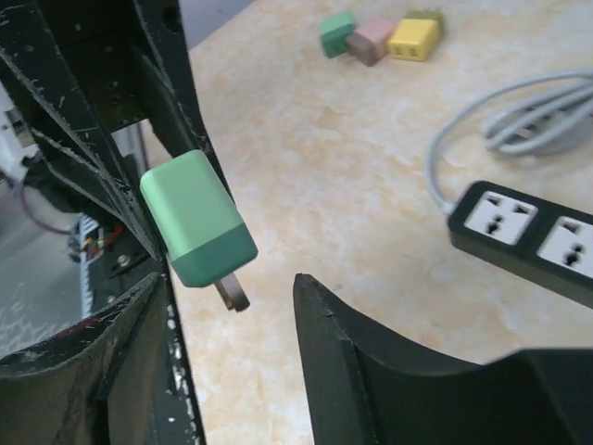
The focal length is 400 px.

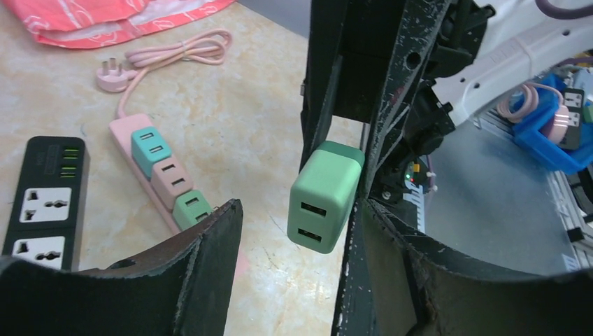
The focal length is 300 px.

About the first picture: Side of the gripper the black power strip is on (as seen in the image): right
